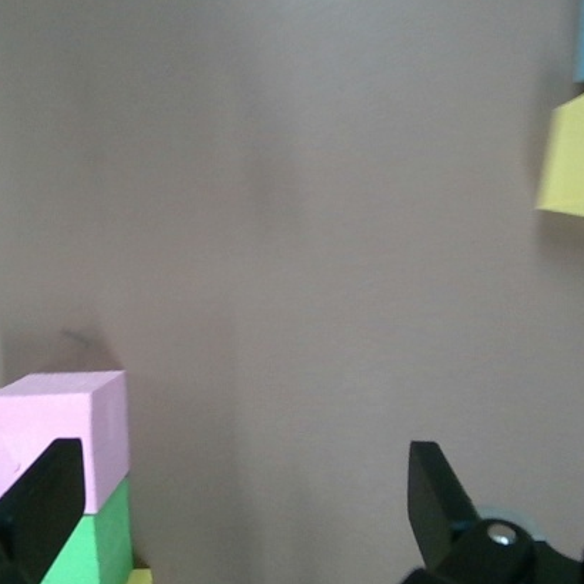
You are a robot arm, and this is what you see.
Is the gap between the gripper fingertips and the pink block @ (43, 408) larger than 10cm, measured in a straight line?
=> yes
Moving the yellow block @ (141, 577) toward the pink block @ (43, 408): is that a move to the left or to the right in this view?
=> left
Against the pink block @ (43, 408), is the yellow block @ (141, 577) down or up in the picture?
=> down
